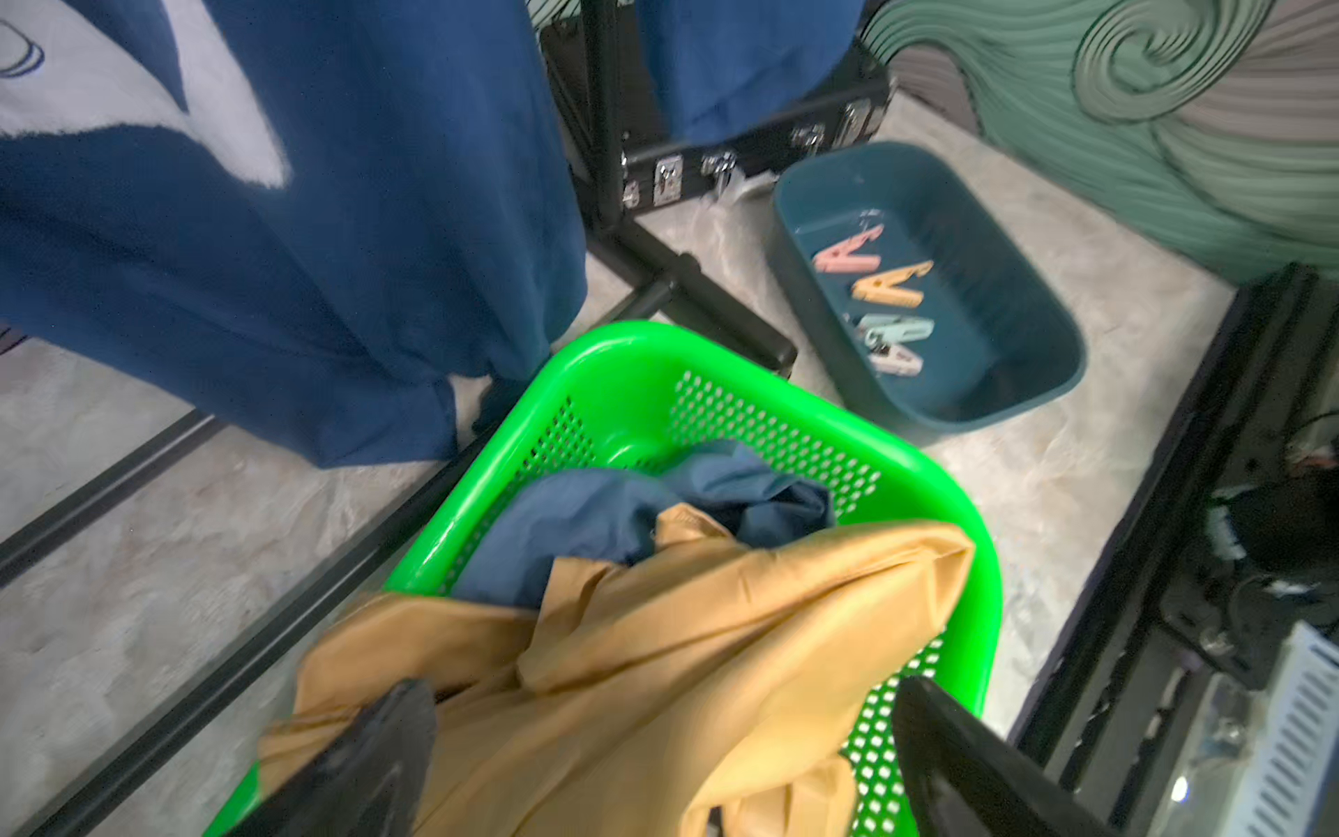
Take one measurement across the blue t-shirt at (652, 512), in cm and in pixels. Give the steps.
Real size ~ 18.7 cm
Edges: (469, 560), (796, 475)
Size in pixels = sqrt((796 - 469)**2 + (560 - 475)**2) = 338 px
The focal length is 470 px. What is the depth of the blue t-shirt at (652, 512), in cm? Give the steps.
Depth = focal length * real size / size in pixels = 470 * 18.7 / 338 = 26.0 cm
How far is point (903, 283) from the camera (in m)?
0.432
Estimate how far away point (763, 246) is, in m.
0.449
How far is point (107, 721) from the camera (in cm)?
28.0
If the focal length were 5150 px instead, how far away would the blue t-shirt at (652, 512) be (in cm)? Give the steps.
Depth = focal length * real size / size in pixels = 5150 * 18.7 / 338 = 284.9 cm
